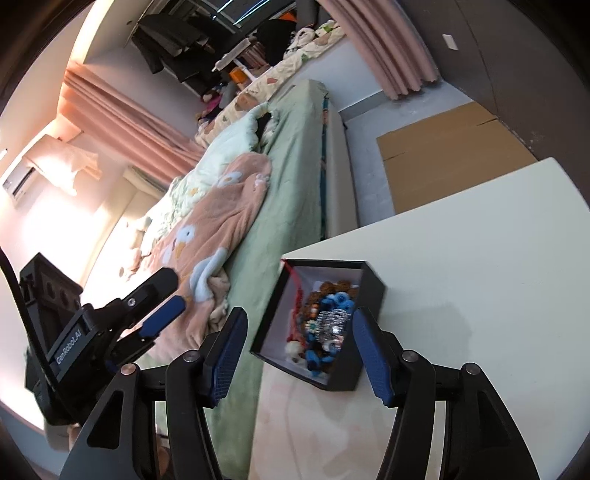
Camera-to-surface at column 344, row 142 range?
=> 104.8 centimeters
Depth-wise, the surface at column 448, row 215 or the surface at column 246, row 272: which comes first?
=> The surface at column 448, row 215
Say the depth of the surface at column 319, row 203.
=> 56.6 centimeters
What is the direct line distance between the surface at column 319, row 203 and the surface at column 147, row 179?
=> 211.4 centimeters
